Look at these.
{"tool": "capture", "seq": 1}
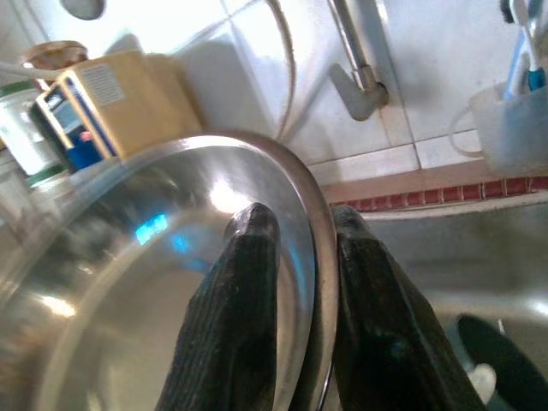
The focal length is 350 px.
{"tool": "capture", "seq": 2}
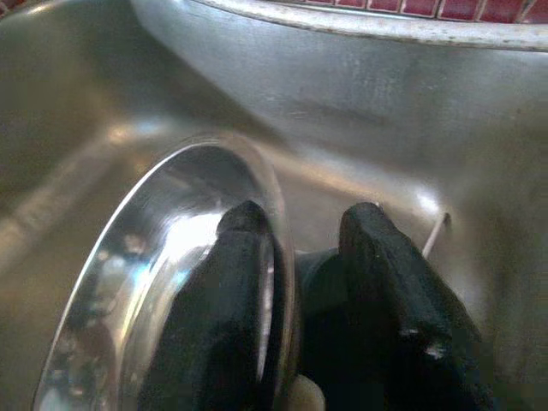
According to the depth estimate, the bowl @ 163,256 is 186 millimeters from the camera.
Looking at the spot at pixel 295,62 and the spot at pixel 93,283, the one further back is the spot at pixel 295,62.
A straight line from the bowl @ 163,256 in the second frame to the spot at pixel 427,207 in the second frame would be 182 millimeters long.
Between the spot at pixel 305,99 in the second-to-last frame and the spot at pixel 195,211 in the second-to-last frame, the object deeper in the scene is the spot at pixel 305,99 in the second-to-last frame.
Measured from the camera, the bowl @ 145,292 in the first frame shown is 169 millimeters away.
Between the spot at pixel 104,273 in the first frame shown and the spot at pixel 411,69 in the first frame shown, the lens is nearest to the spot at pixel 104,273 in the first frame shown.
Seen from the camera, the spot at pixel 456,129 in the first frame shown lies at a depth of 400 millimeters.
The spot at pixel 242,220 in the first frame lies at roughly 92 millimeters from the camera.
